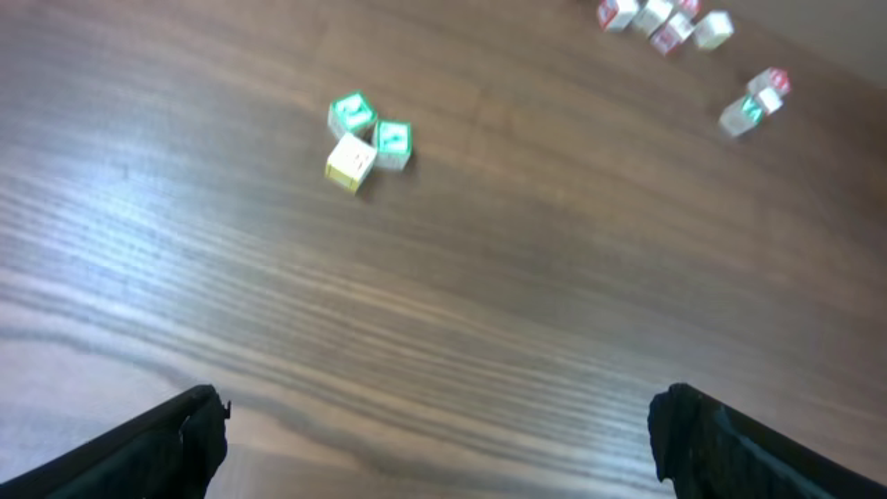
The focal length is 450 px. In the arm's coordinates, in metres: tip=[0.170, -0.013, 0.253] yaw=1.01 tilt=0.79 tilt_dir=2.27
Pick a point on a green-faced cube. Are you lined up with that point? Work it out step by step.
Green-faced cube: at (392, 137)
Spot straight below the gripper: (338, 390)
Gap right in the picture: about 0.028 m
Gap up in the picture: about 0.204 m
Picture right, in the arm's axes = (cos(yaw), sin(yaw)) = (cos(1.01), sin(1.01)) = (0.532, 0.847)
Picture up, in the arm's axes = (-sin(yaw), cos(yaw)) = (-0.847, 0.532)
Move = gap right * picture right + gap up * picture up = 0.028 * (0.532, 0.847) + 0.204 * (-0.847, 0.532) = (-0.158, 0.132) m
New position = tip + move = (0.170, -0.013) + (-0.158, 0.132) = (0.012, 0.119) m
Distance to move = sqrt((-0.158)^2 + 0.132^2) = 0.206 m
Lined up (within 0.02 m)? 0.206 >= 0.02, so no
